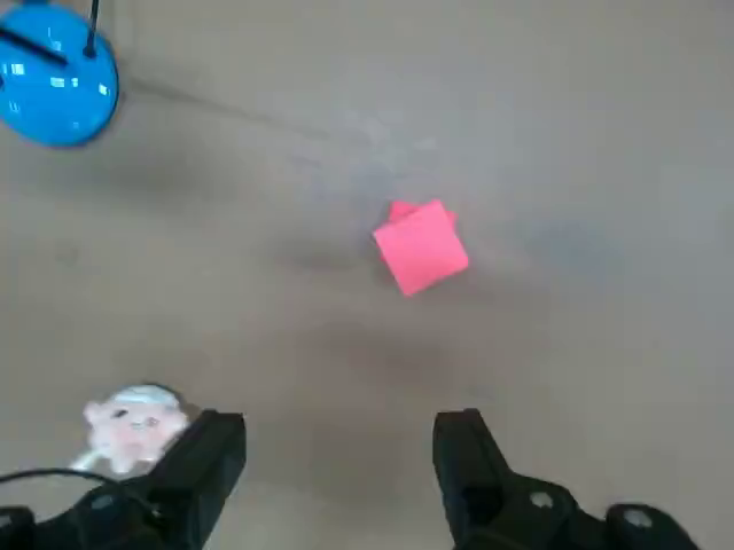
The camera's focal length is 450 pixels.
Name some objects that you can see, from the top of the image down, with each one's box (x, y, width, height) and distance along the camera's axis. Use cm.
1. blue round object: [0, 5, 119, 142]; 45.5 cm
2. pink sticky note: [373, 201, 96, 95]; 36.1 cm
3. pink sticky note: [389, 201, 67, 25]; 44.9 cm
4. pink pig figurine: [70, 385, 118, 89]; 48.2 cm

